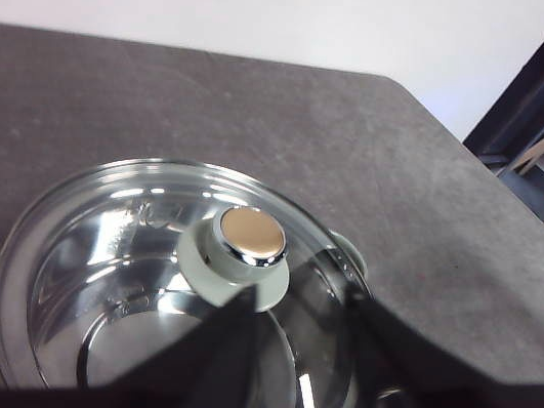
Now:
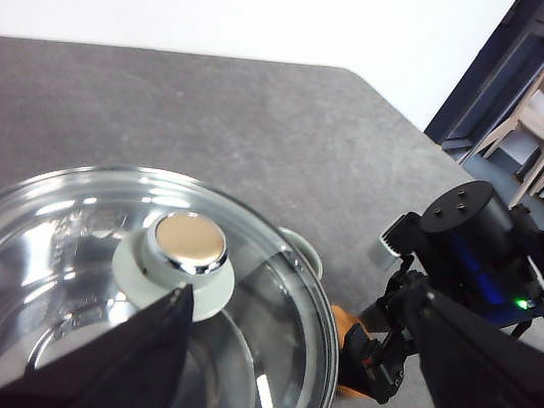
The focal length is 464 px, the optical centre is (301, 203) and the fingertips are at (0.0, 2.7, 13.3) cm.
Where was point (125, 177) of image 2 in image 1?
[188, 171]
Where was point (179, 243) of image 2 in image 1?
[242, 235]
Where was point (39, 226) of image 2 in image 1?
[107, 210]
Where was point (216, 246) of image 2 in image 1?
[276, 241]
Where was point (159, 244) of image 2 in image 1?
[223, 234]
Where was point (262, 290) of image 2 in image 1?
[308, 291]
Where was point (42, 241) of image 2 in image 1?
[109, 225]
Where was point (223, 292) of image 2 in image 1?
[279, 287]
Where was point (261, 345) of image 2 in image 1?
[303, 345]
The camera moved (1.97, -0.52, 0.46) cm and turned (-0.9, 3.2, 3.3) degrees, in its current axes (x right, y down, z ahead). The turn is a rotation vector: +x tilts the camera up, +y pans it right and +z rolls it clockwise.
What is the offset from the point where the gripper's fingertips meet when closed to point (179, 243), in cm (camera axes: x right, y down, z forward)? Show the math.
In image 1: (242, 235)
Lens distortion: small
Without the rotation = (242, 235) rotated by (0.9, -3.2, -3.3) degrees = (217, 232)
Shift in x = 217 - 179 = 38 px
Pixels from centre = 217 - 301 = -84 px
Depth = (focal length · move right - pixels from centre · move ahead) / shift = (464 · 1.97 - (-84) · 0.46) / 38 = (914.08 - (-38.64)) / 38 = 952.72 / 38 = 25.1 cm
Right of the camera = (x - centre x) · depth / focal length = (179 - 301) · 25.1 / 464 = -6.6 cm
Down from the camera = (y - centre y) · depth / focal length = (243 - 203) · 25.1 / 464 = 2.2 cm
From the fingertips = (right, down, depth) - fingertips = (-6.6, 2.2, 25.1) - (0.0, 2.7, 13.3) = (-6.6, -0.5, 11.8) cm
Is that point where the fingertips would close? no
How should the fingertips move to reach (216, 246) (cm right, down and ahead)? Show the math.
In image 1: (276, 241)
Lens distortion: small
Without the rotation = (276, 241) rotated by (0.9, -3.2, -3.3) degrees = (252, 236)
Shift in x = 252 - 216 = 36 px
Pixels from centre = 252 - 301 = -49 px
Depth = (focal length · move right - pixels from centre · move ahead) / shift = (464 · 1.97 - (-49) · 0.46) / 36 = (914.08 - (-22.54)) / 36 = 936.62 / 36 = 26.0 cm
Right of the camera = (x - centre x) · depth / focal length = (216 - 301) · 26.0 / 464 = -4.8 cm
Down from the camera = (y - centre y) · depth / focal length = (246 - 203) · 26.0 / 464 = 2.4 cm
From the fingertips = (right, down, depth) - fingertips = (-4.8, 2.4, 26.0) - (0.0, 2.7, 13.3) = (-4.8, -0.3, 12.7) cm
Is that point where the fingertips would close? no
